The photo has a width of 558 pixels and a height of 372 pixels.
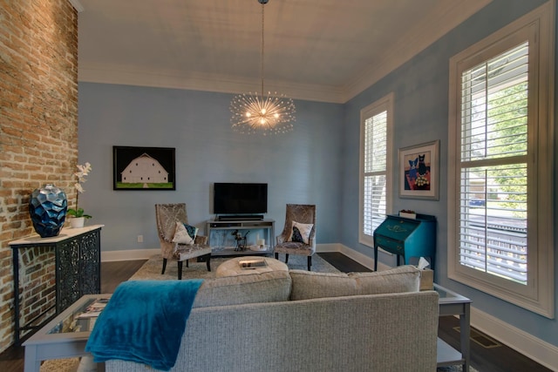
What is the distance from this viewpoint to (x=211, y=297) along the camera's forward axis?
4.11ft

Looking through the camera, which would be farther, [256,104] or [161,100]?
[161,100]

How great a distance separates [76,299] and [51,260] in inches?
21.6

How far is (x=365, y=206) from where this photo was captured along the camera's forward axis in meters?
4.51

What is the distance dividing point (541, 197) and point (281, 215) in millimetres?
3712

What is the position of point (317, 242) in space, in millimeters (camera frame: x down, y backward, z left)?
(1142, -5207, -782)

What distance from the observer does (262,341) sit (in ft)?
4.12

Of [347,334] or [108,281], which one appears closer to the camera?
[347,334]

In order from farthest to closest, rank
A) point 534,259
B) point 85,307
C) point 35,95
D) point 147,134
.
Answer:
point 147,134 > point 35,95 > point 534,259 > point 85,307

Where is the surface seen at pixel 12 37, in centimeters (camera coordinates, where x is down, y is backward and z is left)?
(-122, -211, 217)

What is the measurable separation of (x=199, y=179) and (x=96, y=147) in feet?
5.77

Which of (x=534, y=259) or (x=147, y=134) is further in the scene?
(x=147, y=134)

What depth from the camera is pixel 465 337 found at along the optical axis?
1734mm

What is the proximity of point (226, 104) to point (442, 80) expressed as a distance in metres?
3.42

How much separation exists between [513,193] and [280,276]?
213cm

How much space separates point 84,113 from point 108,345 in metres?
4.53

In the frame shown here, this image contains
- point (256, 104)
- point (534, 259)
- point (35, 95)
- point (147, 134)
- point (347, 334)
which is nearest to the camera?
point (347, 334)

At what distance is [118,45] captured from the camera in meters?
3.74

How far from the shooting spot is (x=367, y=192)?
4.47 metres

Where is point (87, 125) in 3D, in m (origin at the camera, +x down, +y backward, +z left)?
(-1.03, -4.36, 3.23)

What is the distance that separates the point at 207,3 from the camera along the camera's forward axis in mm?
2822

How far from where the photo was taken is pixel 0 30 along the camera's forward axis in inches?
78.4

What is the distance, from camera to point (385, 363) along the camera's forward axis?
54.8 inches
